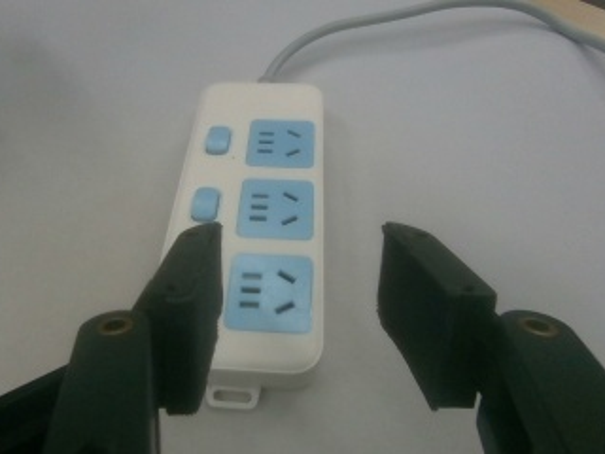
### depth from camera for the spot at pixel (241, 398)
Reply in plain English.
About 165 mm.

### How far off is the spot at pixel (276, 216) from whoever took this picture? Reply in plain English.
Close to 185 mm.

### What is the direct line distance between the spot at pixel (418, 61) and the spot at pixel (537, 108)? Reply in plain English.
roughly 84 mm

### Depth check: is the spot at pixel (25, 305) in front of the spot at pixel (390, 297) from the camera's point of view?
no

